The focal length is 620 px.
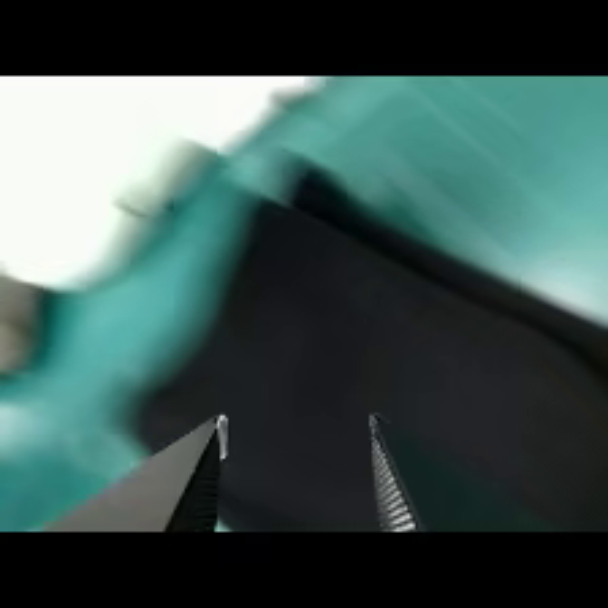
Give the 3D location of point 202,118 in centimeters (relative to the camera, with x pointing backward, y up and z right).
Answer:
(-41.7, 14.7, -4.1)

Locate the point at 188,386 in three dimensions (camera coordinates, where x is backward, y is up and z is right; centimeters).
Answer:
(-39.2, -3.1, -4.7)

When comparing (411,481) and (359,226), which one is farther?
(359,226)

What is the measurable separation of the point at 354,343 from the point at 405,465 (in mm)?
202

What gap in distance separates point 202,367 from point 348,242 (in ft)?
0.39

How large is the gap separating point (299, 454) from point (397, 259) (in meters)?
0.12

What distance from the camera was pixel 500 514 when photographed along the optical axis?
0.359ft

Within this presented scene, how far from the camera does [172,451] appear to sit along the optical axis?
0.461 feet

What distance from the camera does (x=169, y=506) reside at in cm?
11.6

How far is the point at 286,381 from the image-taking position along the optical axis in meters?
0.35

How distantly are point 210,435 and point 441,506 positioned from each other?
0.06m

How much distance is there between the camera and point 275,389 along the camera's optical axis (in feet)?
1.17

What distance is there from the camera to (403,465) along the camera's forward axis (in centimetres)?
13.4

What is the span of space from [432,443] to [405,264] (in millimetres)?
92

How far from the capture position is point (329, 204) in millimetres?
354

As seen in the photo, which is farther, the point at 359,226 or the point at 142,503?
the point at 359,226

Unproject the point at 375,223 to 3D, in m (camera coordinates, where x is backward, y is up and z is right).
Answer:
(-0.336, 0.062, 0.061)

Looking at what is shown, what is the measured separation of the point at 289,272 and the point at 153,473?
24.6 cm

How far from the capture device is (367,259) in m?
0.34

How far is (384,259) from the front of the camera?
13.01 inches
